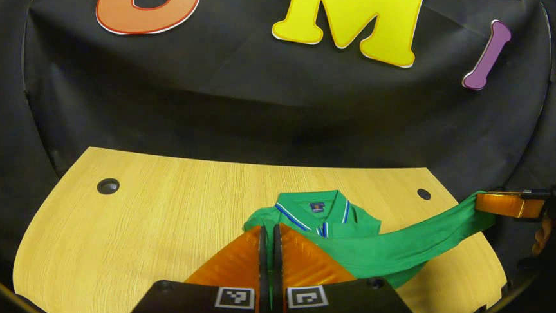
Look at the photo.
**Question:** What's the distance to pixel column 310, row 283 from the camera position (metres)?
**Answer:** Estimated at 0.08 m.

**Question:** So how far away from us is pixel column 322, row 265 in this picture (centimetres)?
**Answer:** Close to 9 cm.

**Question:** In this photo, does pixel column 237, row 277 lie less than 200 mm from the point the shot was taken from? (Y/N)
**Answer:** Y.

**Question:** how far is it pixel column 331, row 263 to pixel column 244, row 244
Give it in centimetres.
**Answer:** Roughly 5 cm.

